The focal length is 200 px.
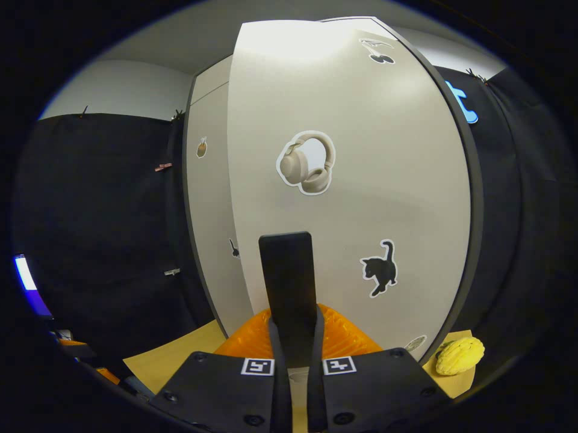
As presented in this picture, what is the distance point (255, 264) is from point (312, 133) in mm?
119

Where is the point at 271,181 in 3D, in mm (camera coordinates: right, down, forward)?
(-12, -28, 132)

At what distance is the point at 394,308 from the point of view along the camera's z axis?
0.467 ft

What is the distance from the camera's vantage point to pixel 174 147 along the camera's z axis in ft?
3.358

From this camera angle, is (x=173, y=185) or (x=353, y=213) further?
(x=173, y=185)

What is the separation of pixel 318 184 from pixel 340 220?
33 millimetres

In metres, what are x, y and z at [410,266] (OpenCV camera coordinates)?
(0.103, 0.048, 0.135)

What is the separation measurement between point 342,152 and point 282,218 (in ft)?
0.225

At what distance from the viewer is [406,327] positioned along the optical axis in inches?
5.74

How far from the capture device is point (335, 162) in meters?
0.128

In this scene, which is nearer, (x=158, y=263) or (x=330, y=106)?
(x=330, y=106)

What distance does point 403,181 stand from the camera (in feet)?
0.411

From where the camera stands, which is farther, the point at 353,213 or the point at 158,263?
the point at 158,263

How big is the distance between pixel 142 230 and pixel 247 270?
3.403 ft

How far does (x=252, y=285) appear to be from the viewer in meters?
0.146

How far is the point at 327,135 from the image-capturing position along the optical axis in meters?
0.125

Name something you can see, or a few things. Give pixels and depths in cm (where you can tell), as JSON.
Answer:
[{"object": "headphone sticker", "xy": [306, 162], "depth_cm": 12.8}, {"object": "wooden tabletop", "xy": [167, 360]}, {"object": "yellow ball", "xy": [460, 355]}, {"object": "cat sticker", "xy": [380, 269], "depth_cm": 13.9}]

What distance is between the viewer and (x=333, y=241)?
5.42 inches
